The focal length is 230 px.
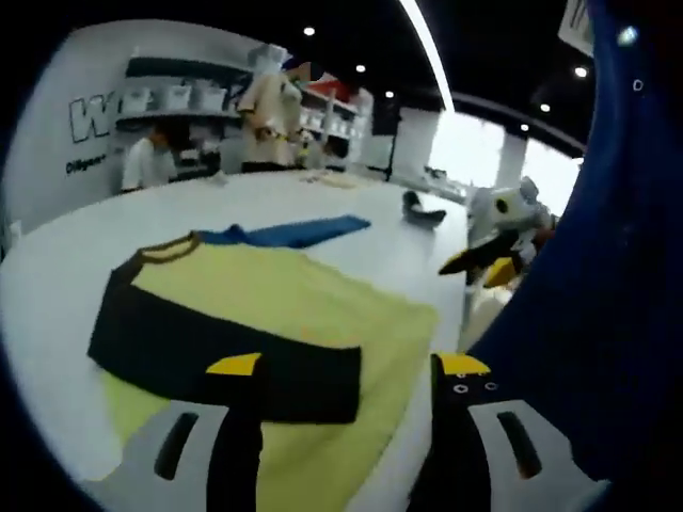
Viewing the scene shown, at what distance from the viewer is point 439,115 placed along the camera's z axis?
4415mm

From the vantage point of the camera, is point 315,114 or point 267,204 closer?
point 267,204

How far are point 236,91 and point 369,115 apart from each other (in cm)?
345.1

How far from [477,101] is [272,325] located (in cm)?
531.9

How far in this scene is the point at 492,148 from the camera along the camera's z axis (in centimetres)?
402.3

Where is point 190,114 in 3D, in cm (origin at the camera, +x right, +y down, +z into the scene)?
(-147.6, -133.7, 143.7)

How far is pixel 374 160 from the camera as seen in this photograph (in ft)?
16.41

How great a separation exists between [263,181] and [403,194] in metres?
0.67

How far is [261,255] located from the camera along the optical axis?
0.36 meters

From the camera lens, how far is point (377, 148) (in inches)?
192.84

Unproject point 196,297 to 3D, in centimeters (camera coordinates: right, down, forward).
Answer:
(-18.9, 5.2, 23.7)

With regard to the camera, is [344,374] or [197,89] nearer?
[344,374]

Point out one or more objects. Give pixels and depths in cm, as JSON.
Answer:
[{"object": "blue sleeve", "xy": [294, 232], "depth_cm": 46.5}]

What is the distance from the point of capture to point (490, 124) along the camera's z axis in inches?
151.14

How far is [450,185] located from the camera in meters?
3.53

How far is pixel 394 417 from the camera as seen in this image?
156mm

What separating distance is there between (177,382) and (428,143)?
5893 mm

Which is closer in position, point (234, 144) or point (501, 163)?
point (234, 144)
